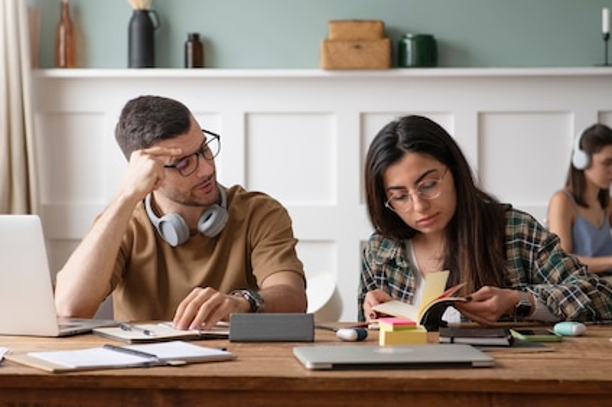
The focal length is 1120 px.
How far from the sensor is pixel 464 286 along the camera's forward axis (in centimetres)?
241

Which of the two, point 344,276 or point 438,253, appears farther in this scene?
point 344,276

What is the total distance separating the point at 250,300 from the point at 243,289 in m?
0.22

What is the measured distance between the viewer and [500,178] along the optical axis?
472cm

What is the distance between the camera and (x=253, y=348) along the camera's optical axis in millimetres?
2060

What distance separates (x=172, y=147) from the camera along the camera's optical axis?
2.56 m

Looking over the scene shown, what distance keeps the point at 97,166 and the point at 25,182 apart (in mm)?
456

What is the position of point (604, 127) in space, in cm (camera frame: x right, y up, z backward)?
(117, 30, -445)

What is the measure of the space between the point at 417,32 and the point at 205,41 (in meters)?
0.90

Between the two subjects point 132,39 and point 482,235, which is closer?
point 482,235

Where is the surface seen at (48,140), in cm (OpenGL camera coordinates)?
(-111, 27, -480)

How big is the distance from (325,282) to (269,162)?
789mm

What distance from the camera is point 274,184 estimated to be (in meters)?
4.77

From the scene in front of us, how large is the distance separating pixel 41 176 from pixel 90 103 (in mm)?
384

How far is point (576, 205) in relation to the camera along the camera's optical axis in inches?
174

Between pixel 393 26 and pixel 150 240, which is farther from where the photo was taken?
pixel 393 26

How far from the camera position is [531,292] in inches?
93.7

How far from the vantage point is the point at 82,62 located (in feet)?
15.8

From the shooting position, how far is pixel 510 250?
8.11 feet

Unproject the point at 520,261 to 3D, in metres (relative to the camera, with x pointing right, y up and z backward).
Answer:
(0.47, -0.13, -2.48)

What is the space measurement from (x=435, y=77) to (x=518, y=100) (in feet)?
1.19
